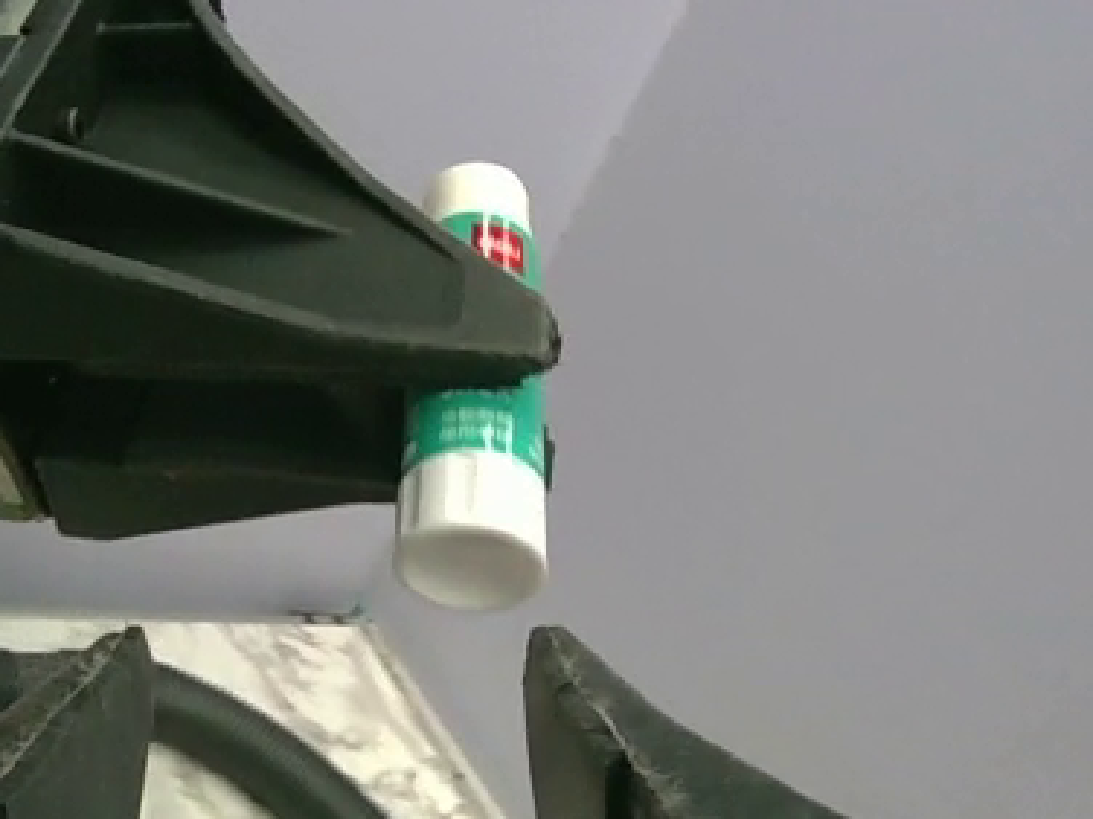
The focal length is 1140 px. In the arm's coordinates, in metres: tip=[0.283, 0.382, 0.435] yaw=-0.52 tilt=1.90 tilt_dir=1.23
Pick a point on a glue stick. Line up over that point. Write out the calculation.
Glue stick: at (472, 498)
Going straight down, the gripper lands at: (336, 657)
Offset right in the picture: about 0.005 m
Offset up in the picture: about 0.002 m
Picture right, in the arm's axes = (cos(yaw), sin(yaw)) = (cos(-0.52), sin(-0.52)) = (0.868, -0.497)
Picture up, in the arm's axes = (-sin(yaw), cos(yaw)) = (0.497, 0.868)
Move = offset right * picture right + offset up * picture up = 0.005 * (0.868, -0.497) + 0.002 * (0.497, 0.868) = (0.005, -0.001) m
Goal = tip + move = (0.283, 0.382) + (0.005, -0.001) = (0.288, 0.381) m
Distance to move = sqrt(0.005^2 + (-0.001)^2) = 0.005 m
Lined up to begin with (within 0.02 m)? 0.005 < 0.02, so yes
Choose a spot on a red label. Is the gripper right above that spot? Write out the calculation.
Red label: at (492, 239)
Going straight down, the gripper lands at: (336, 657)
Offset right in the picture: about 0.000 m
Offset up in the picture: about 0.044 m
Picture right, in the arm's axes = (cos(yaw), sin(yaw)) = (cos(-0.52), sin(-0.52)) = (0.868, -0.497)
Picture up, in the arm's axes = (-sin(yaw), cos(yaw)) = (0.497, 0.868)
Move = offset right * picture right + offset up * picture up = 0.000 * (0.868, -0.497) + 0.044 * (0.497, 0.868) = (0.022, 0.038) m
Goal = tip + move = (0.283, 0.382) + (0.022, 0.038) = (0.305, 0.420) m
Distance to move = sqrt(0.022^2 + 0.038^2) = 0.044 m
Lined up (within 0.02 m)? 0.044 >= 0.02, so no
